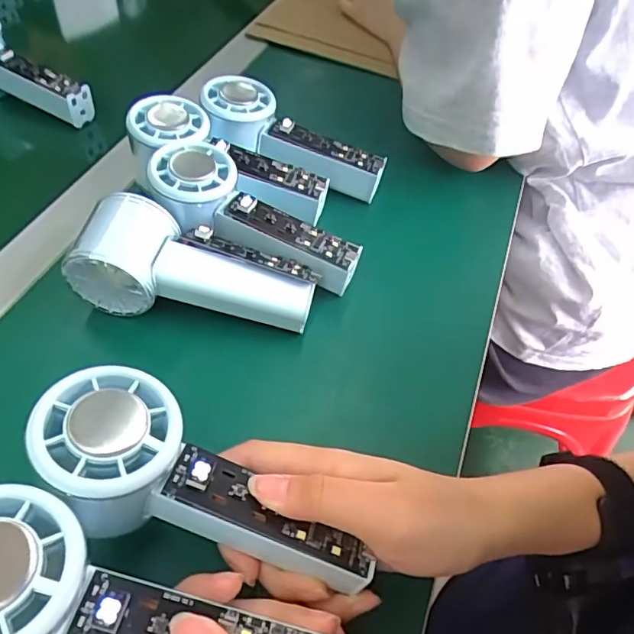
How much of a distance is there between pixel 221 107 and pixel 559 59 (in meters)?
0.25

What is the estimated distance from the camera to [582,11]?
15.23 inches

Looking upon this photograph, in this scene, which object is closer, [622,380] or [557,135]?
[557,135]

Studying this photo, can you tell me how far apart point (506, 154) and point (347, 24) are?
33.3 cm

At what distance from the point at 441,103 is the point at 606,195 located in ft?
0.64

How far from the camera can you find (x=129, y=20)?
0.93m

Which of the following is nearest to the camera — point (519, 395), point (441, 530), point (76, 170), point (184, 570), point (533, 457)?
point (441, 530)

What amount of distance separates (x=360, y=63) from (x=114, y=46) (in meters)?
0.51

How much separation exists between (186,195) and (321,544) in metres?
0.22

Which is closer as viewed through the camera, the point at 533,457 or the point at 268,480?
the point at 268,480

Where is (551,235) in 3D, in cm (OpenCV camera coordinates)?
(21.2, -7.4, 47.8)

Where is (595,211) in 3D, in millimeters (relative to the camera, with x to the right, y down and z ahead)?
(248, -94, 470)

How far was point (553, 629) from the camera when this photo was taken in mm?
267

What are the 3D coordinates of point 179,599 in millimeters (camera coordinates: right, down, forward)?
(-51, 106, 198)

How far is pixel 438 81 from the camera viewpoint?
0.39 meters

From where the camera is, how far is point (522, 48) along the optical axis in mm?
349

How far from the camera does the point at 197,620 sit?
187 mm

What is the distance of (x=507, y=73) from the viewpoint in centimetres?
35.7

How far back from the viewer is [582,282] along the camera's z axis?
46.6 cm

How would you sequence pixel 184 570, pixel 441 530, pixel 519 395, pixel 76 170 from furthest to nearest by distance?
pixel 519 395
pixel 76 170
pixel 184 570
pixel 441 530

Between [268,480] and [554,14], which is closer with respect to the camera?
[268,480]

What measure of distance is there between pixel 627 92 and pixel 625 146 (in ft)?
0.14

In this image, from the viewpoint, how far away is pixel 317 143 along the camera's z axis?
0.41 metres
